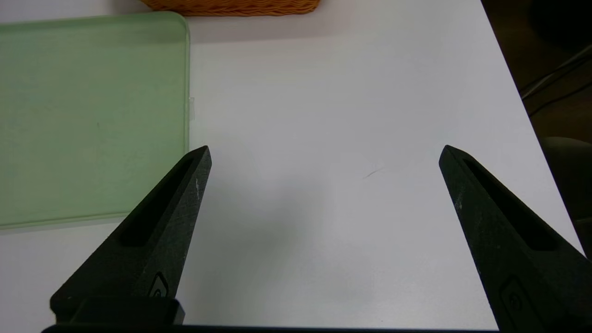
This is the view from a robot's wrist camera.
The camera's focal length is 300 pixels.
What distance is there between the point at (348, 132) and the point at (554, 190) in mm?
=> Straight-line distance, the point at (348, 132) to the point at (554, 190): 234 mm.
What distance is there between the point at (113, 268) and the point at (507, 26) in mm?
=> Straight-line distance, the point at (113, 268) to the point at (507, 26): 1955 mm.
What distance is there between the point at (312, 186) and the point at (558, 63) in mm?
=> Straight-line distance, the point at (312, 186) to the point at (558, 63): 1727 mm.
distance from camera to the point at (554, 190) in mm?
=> In this image, the depth of the point at (554, 190) is roughly 325 mm.
